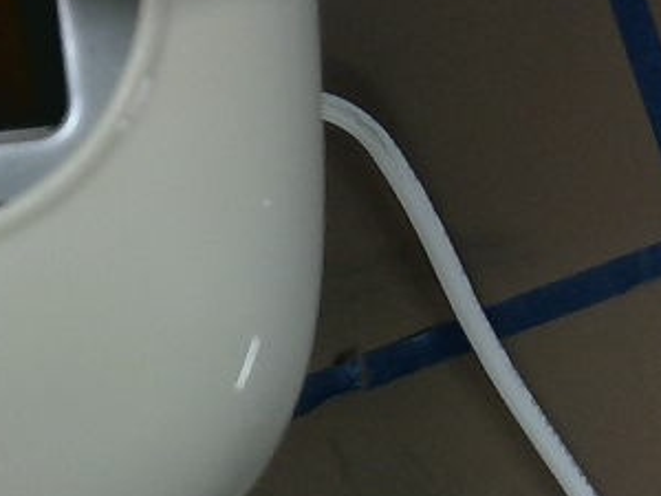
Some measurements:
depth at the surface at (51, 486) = 4.4 in
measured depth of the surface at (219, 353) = 4.5 in
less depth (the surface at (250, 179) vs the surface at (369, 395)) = the surface at (250, 179)
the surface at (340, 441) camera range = 10.9 in
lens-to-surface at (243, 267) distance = 4.5 in
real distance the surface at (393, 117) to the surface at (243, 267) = 6.7 in
